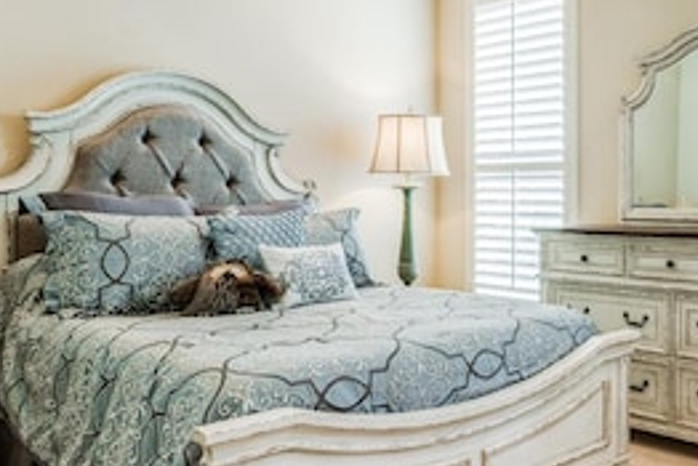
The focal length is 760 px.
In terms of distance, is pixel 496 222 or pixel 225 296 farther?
pixel 496 222

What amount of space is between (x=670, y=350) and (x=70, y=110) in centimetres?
279

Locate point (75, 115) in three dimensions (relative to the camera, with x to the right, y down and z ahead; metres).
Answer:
(-1.13, -0.52, 3.62)

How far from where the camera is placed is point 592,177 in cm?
395

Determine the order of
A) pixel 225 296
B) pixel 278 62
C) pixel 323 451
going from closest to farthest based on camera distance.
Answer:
pixel 323 451 < pixel 225 296 < pixel 278 62

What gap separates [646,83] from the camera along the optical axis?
360cm

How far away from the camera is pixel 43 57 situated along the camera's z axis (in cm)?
365

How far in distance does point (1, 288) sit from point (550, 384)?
2164 mm

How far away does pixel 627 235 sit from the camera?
324 centimetres

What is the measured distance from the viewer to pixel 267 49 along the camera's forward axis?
426 cm

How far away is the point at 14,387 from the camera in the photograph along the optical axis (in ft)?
9.62

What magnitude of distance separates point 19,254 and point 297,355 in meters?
1.88

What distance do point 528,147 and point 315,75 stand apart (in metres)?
1.29

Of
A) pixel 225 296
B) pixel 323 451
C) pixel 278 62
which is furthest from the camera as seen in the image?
pixel 278 62

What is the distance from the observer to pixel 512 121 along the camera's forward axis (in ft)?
14.4

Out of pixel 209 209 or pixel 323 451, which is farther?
pixel 209 209

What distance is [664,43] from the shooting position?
139 inches

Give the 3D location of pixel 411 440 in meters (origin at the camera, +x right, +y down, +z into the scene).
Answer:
(0.19, 0.56, 2.07)

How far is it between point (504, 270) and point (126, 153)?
7.03ft

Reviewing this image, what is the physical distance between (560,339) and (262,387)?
1.10 m

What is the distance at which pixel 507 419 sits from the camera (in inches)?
90.8

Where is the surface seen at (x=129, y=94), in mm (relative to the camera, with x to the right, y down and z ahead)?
(-957, -647, 3768)
